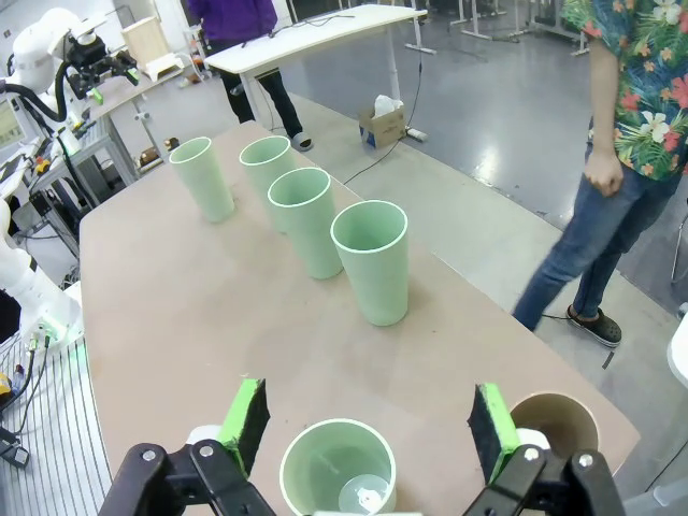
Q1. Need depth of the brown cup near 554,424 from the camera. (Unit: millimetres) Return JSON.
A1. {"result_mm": 272}

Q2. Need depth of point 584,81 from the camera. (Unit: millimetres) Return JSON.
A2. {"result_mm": 2869}

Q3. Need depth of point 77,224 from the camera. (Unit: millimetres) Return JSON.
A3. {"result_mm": 2238}

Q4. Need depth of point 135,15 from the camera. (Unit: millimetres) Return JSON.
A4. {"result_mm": 4097}

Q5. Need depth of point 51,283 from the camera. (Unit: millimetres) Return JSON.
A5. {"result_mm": 796}

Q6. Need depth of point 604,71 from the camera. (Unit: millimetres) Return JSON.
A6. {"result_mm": 573}

